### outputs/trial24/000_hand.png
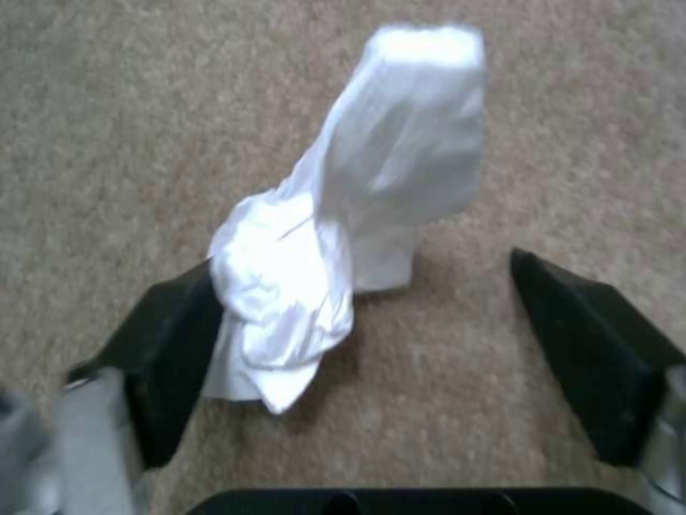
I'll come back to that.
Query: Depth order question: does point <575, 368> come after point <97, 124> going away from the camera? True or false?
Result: False
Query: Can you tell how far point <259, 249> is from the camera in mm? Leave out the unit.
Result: 103
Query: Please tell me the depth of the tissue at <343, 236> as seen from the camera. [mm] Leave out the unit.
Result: 104
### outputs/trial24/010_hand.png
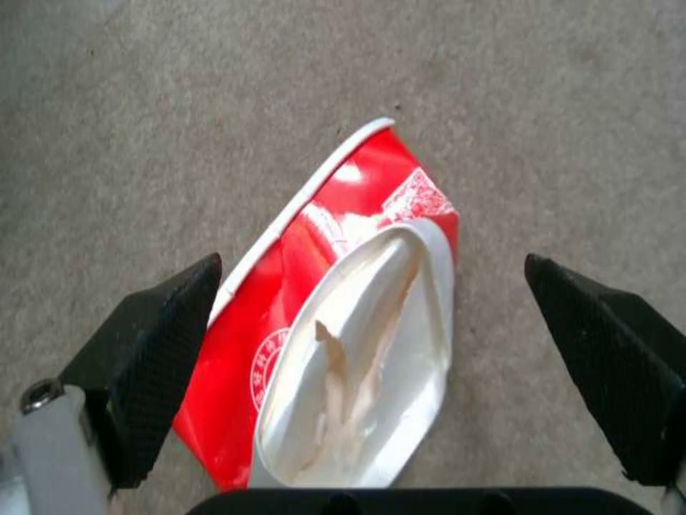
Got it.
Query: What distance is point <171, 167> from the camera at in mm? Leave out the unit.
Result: 196
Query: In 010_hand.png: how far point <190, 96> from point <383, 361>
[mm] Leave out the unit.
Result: 161
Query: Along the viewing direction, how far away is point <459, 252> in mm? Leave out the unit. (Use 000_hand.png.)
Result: 133
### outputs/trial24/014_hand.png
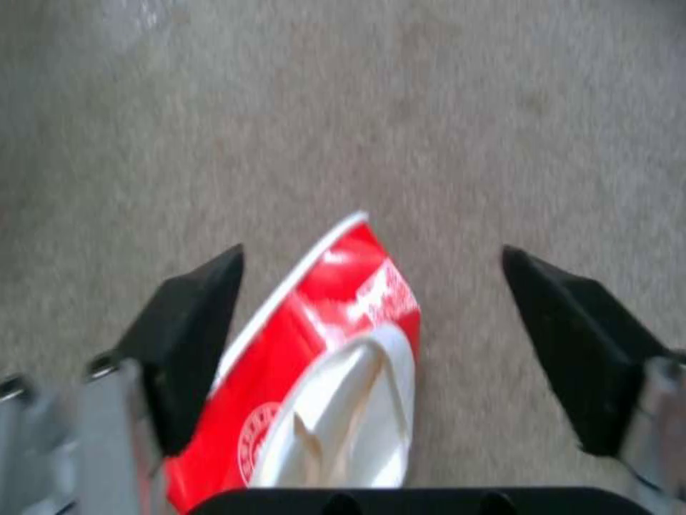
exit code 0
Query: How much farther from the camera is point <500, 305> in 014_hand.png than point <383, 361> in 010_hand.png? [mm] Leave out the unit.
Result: 74
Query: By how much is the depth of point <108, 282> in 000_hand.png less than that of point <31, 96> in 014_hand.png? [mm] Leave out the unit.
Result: 122
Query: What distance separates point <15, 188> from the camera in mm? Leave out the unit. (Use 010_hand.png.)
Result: 194
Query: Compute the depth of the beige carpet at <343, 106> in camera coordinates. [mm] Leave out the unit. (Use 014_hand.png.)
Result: 247
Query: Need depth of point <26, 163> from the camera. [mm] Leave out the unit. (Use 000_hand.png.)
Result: 137
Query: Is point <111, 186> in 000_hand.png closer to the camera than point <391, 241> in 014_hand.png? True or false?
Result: True
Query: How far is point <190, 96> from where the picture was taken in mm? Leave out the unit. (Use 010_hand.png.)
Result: 205
